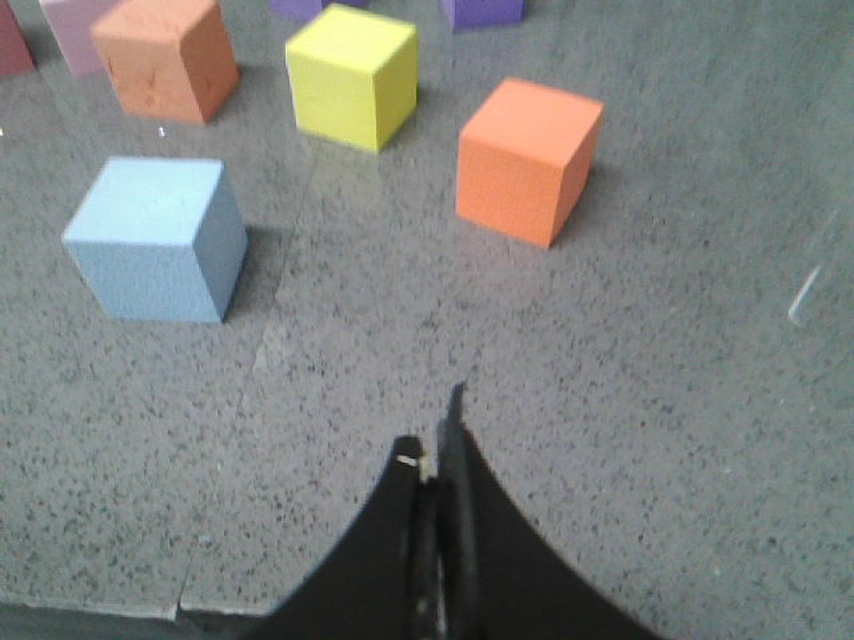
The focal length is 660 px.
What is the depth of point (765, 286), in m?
0.355
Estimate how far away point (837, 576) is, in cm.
25.9
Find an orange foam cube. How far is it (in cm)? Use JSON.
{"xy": [529, 140], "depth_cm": 34.0}
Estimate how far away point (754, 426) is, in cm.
30.2
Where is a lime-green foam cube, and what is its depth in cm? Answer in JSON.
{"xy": [354, 56], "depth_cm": 39.5}
